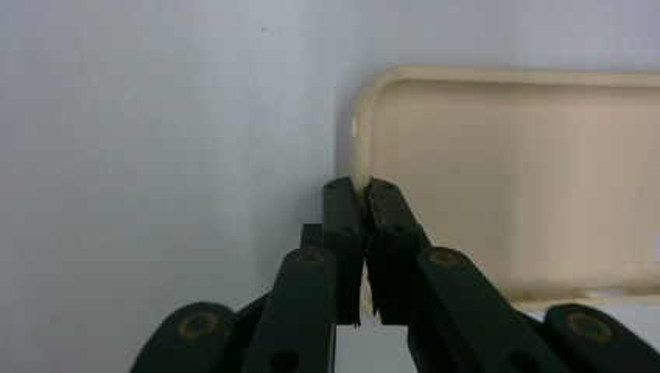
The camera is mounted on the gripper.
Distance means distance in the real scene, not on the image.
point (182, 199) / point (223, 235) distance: 1.6 centimeters
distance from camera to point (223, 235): 10.6 centimeters
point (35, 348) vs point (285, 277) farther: point (35, 348)
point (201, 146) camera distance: 10.0 centimeters
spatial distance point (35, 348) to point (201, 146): 8.3 centimeters
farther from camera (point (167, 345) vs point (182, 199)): point (182, 199)
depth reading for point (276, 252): 11.0 centimeters
